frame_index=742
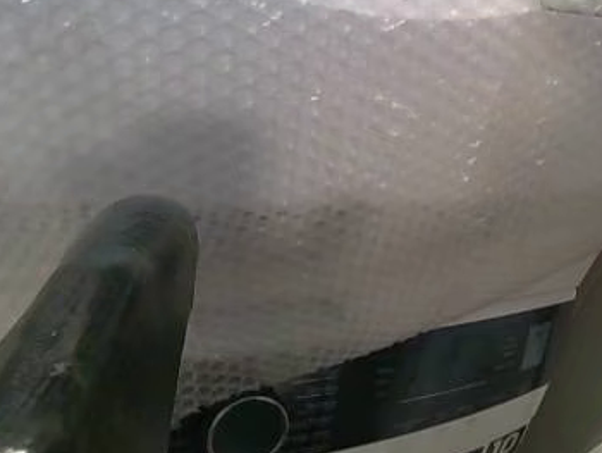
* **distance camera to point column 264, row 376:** 38 cm
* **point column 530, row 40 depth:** 28 cm
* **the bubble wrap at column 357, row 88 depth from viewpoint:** 27 cm
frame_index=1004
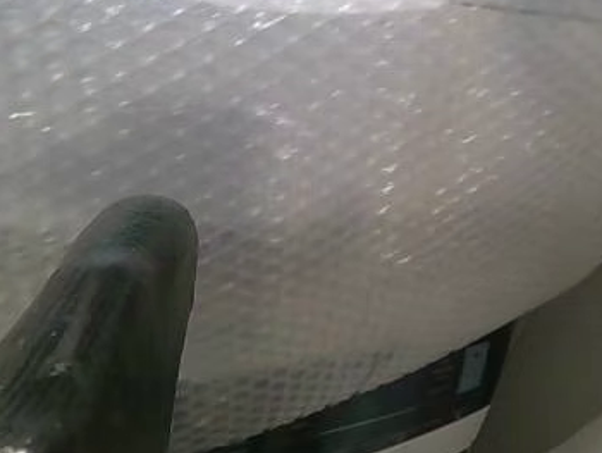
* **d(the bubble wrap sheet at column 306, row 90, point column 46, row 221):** 10 cm
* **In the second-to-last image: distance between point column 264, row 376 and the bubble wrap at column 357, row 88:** 18 cm
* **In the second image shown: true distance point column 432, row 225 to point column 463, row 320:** 11 cm
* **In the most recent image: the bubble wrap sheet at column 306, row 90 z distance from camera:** 23 cm
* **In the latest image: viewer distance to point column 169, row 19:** 20 cm
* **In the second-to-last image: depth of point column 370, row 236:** 32 cm
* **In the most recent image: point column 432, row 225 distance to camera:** 30 cm
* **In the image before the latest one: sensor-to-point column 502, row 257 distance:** 37 cm
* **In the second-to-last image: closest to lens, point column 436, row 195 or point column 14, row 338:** point column 14, row 338
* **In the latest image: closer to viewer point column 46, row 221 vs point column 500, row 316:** point column 46, row 221
